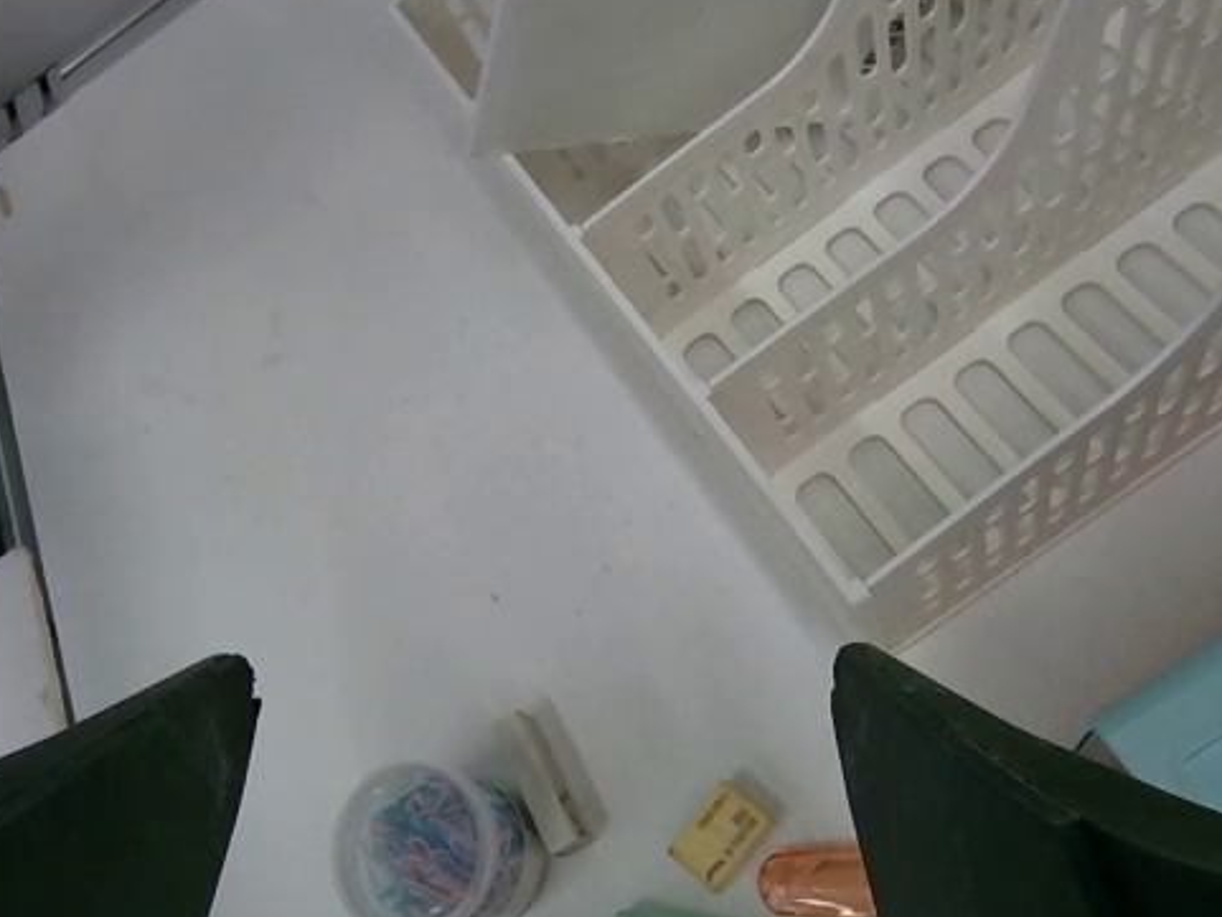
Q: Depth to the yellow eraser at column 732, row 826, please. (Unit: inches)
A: 13.5 inches
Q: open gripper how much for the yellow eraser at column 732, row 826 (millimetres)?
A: 22 millimetres
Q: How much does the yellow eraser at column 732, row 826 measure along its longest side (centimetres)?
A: 3.1 centimetres
